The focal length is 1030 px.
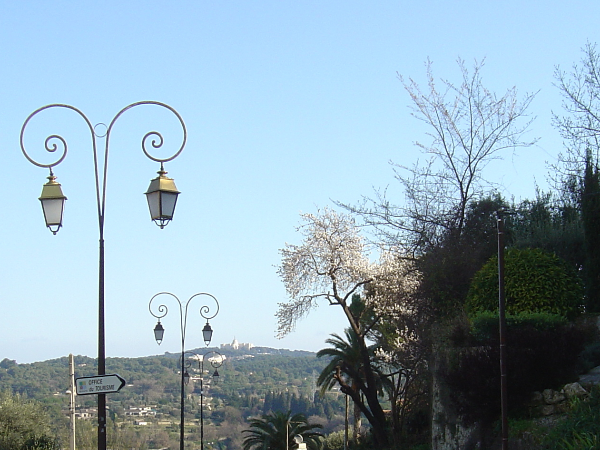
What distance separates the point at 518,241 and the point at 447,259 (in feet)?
17.8

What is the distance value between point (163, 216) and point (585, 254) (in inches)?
817

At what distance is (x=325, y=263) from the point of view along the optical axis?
4755 cm

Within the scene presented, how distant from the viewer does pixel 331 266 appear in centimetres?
4714

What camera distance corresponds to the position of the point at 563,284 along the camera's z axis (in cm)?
2625

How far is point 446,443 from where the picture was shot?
95.2ft

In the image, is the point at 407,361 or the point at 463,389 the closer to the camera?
the point at 463,389

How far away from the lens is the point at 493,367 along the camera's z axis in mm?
24775

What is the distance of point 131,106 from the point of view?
1688 centimetres

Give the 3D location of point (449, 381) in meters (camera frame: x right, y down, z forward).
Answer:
(3.87, 4.05, 26.35)

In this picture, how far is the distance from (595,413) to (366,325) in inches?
1067

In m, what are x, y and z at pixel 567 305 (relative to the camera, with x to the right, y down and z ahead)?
(6.80, 2.05, 26.12)

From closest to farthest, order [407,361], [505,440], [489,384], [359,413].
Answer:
[505,440], [489,384], [407,361], [359,413]

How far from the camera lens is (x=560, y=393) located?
78.0 feet

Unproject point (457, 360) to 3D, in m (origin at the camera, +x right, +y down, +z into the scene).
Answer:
(3.99, 3.42, 25.83)

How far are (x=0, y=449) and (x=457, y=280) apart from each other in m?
30.4

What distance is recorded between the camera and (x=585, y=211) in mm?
32729

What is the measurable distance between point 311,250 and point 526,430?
25.5m

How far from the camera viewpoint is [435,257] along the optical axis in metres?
32.6

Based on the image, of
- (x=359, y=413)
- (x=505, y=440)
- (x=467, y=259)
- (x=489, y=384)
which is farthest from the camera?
(x=359, y=413)

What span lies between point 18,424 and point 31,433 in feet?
2.69

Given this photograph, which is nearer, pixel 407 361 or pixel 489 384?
pixel 489 384

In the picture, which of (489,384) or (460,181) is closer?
(489,384)
